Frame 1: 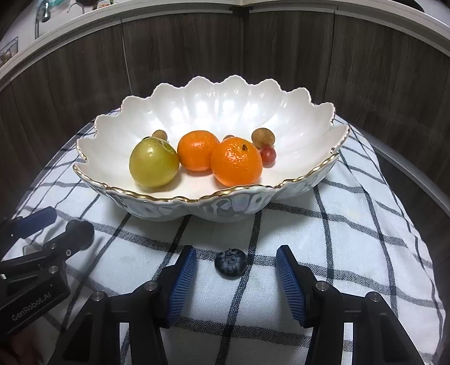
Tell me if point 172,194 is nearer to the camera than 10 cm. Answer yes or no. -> No.
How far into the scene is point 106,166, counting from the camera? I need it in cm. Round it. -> The camera is 17 cm from point 106,166.
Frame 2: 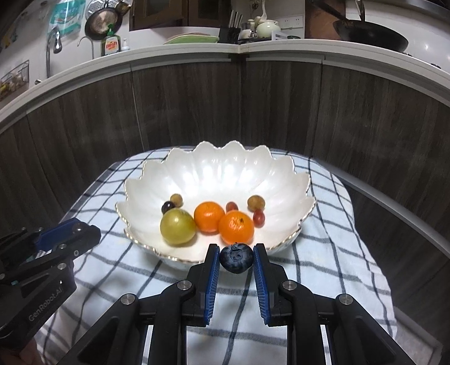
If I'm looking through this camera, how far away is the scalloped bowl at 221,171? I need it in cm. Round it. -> Close to 38 cm.
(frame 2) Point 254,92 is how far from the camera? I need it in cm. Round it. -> Its depth is about 70 cm.
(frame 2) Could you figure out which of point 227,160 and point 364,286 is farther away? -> I think point 227,160.
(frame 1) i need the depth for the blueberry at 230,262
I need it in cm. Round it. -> The camera is 11 cm from the blueberry at 230,262.
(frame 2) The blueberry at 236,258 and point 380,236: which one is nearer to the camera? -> That's the blueberry at 236,258.
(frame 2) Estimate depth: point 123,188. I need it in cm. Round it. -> 38 cm from the camera.
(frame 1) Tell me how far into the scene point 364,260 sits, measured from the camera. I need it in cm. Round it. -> About 11 cm from the camera.
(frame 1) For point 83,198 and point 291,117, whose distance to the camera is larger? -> Point 291,117 is further.
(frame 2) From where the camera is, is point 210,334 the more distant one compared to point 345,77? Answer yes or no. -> No.
